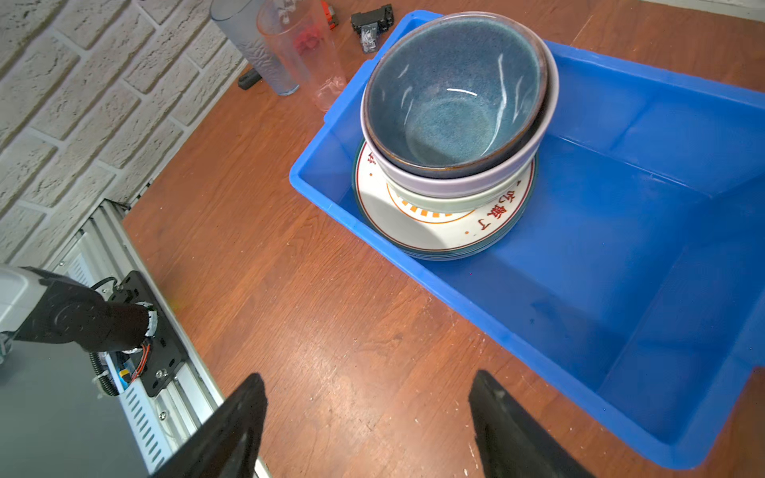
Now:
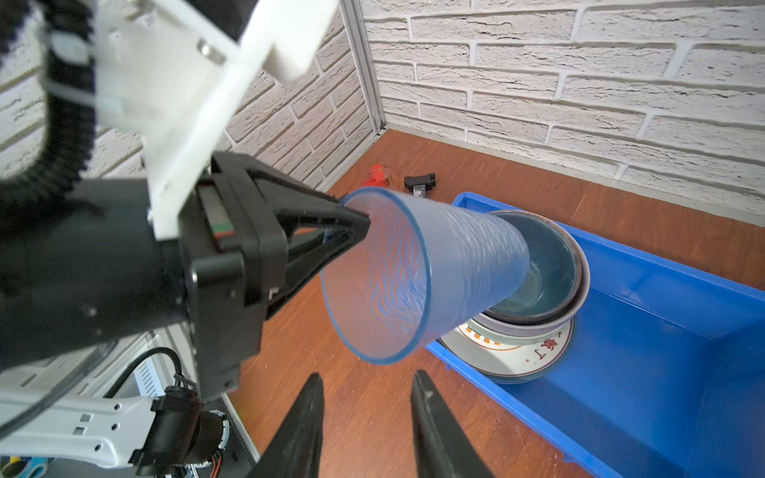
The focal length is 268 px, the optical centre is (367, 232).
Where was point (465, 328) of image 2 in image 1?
[401, 201]
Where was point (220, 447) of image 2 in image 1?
[148, 335]
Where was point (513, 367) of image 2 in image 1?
[447, 241]
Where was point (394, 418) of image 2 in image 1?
[320, 301]
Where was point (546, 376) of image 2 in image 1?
[488, 251]
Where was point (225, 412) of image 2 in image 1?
[153, 303]
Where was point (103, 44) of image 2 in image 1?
out of view
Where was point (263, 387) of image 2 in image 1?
[190, 278]
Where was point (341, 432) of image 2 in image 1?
[266, 317]
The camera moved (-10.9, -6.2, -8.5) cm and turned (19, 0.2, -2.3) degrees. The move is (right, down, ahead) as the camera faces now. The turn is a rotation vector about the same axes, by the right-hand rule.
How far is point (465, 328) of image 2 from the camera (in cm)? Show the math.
In image 1: (401, 201)
Lens distortion: small
With the camera's turn undone = (401, 201) rotated by (-19, -0.2, 2.3) degrees = (400, 292)
Disparity in x = 400 - 465 = -65 px
Pixels from centre = 400 - 367 = 33 px
Depth = (focal length × move right - pixels from centre × move ahead) / disparity = (268 × (-10.9) - 33 × (-8.5)) / (-65) = (-2921.2 - (-280.5)) / (-65) = -2640.7 / (-65) = 40.6 cm
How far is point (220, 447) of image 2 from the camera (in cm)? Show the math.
In image 1: (148, 335)
Lens distortion: small, but non-square pixels can throw off triangulation
Depth by eye ≈ 42.2 cm
